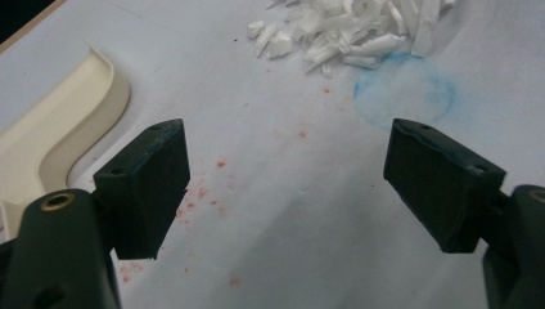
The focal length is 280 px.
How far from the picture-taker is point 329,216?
11.9 centimetres

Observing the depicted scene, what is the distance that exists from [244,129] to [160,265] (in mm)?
80

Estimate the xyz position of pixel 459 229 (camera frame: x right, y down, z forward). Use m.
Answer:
(0.048, 0.019, 0.071)

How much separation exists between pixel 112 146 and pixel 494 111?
20.9cm

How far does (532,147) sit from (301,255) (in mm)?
101

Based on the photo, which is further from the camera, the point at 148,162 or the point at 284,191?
the point at 284,191

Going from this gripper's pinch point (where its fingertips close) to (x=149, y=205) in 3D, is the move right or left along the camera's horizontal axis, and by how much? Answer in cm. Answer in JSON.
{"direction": "left", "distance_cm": 3.9}

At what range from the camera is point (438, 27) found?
14.9cm

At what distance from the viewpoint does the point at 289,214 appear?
12.4 cm

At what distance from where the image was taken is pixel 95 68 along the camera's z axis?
222 millimetres

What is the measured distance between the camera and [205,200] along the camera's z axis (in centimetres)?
14.1

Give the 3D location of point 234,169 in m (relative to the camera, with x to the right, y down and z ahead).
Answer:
(-0.020, 0.007, 0.144)

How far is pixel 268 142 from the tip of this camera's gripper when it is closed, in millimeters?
39

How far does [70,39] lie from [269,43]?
22.7 centimetres

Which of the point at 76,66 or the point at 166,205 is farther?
the point at 76,66

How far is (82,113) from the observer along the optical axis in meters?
0.204

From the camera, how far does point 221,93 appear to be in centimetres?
17.4

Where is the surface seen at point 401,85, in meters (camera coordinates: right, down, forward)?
(0.064, -0.034, 0.139)

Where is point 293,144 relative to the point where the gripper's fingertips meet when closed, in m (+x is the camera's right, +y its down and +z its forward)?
(0.006, 0.000, 0.033)

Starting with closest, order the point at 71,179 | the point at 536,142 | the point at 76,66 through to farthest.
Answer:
the point at 536,142, the point at 71,179, the point at 76,66

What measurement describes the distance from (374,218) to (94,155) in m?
0.173

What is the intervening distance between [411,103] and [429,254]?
0.225 ft

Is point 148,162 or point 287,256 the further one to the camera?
point 287,256

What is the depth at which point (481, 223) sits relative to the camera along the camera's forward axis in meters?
0.070

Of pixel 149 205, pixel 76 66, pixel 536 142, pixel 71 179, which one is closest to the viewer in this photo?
pixel 149 205

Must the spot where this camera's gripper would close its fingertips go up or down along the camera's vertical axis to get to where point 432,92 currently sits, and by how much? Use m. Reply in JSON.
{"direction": "up", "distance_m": 0.025}

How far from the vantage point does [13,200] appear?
0.597 feet
